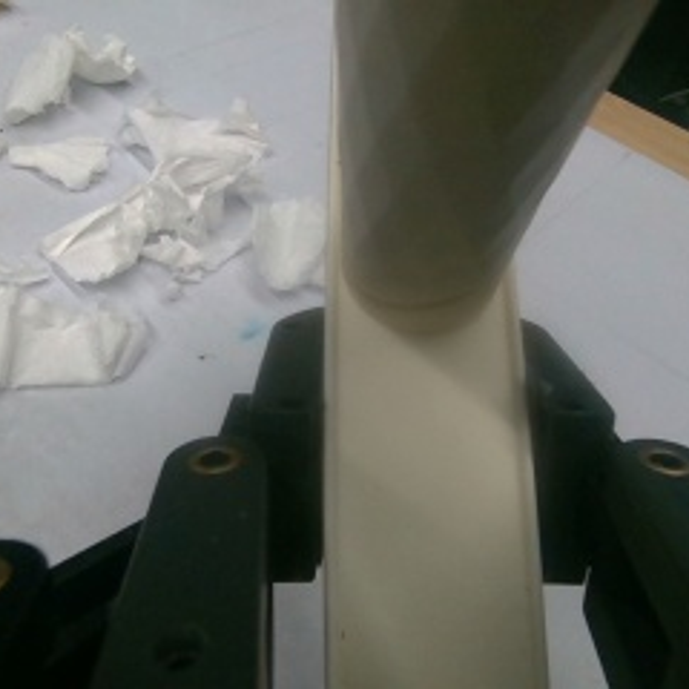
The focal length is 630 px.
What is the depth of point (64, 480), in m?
0.202
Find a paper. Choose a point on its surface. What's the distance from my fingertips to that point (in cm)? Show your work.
Where the fingertips would meet: at (401, 380), depth: about 11.2 cm
Paper: at (73, 162), depth: about 30.1 cm
Forward = object depth - fingertip depth = 30.1 - 11.2 = 18.9 cm
Right of the fingertips: about -14.4 cm
Down from the fingertips: about -9.5 cm
Straight-line distance = sqrt(forward^2 + right^2 + down^2) = sqrt(18.9^2 + (-14.4)^2 + (-9.5)^2) = 25.6 cm
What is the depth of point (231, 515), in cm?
6.4
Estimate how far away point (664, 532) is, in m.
0.061
